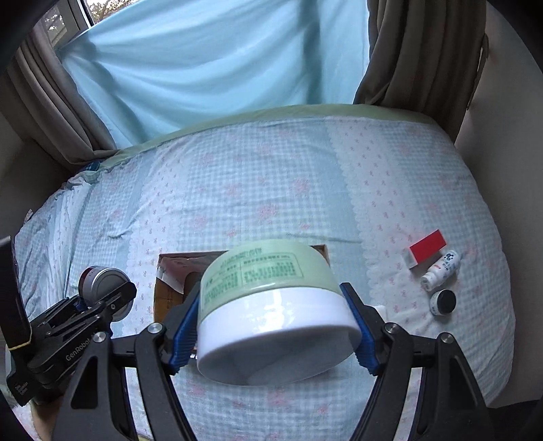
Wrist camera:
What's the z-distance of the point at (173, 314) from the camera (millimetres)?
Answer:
approximately 79 mm
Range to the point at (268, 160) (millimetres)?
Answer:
approximately 524 mm
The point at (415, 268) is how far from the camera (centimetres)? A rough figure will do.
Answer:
approximately 37 cm
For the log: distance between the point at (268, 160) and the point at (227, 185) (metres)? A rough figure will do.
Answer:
approximately 0.13 m
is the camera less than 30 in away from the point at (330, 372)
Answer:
yes
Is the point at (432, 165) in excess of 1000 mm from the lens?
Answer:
no
